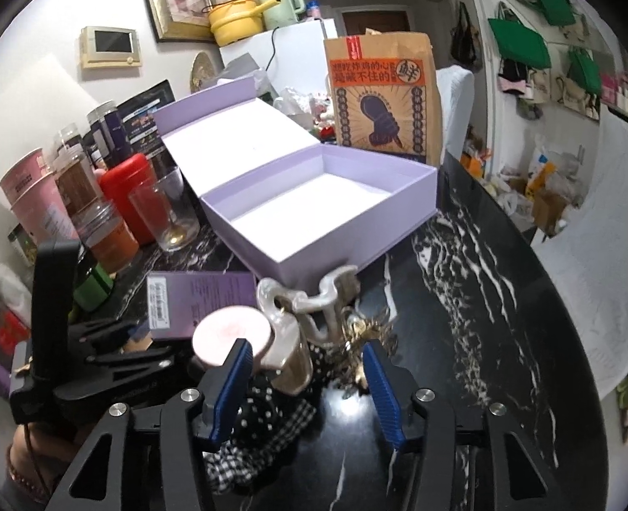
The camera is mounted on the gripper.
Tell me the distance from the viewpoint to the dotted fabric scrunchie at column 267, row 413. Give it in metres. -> 0.114 metres
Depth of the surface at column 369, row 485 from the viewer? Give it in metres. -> 0.103 metres
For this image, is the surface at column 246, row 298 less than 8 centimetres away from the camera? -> nope
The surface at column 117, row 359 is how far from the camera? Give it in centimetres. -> 12.3 centimetres
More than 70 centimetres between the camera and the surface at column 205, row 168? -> nope
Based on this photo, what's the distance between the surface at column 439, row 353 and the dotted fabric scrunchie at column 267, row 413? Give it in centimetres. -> 12.6 centimetres
